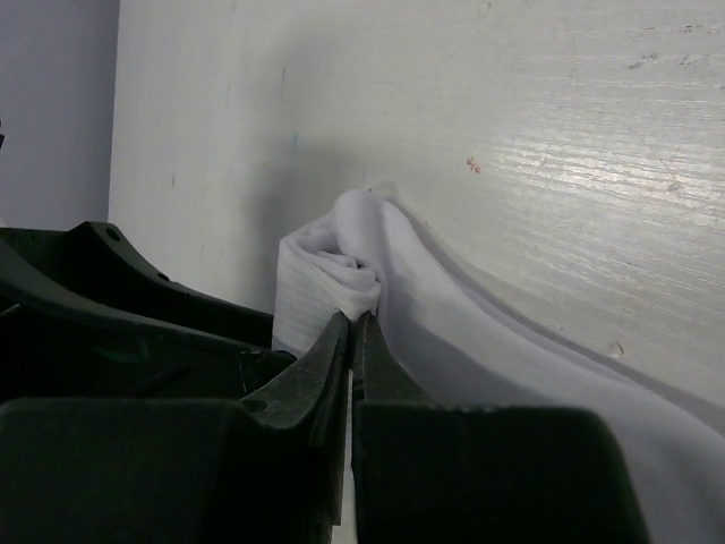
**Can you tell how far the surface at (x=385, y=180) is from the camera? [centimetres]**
About 16 centimetres.

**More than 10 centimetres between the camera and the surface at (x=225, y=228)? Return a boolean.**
true

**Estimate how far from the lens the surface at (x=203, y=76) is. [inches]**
Estimated at 12 inches.

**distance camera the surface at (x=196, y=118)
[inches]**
It's 12 inches away.

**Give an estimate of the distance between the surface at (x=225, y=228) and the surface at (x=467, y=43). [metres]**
About 0.18 metres, straight-line.

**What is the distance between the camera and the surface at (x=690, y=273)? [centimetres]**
9 centimetres or so.

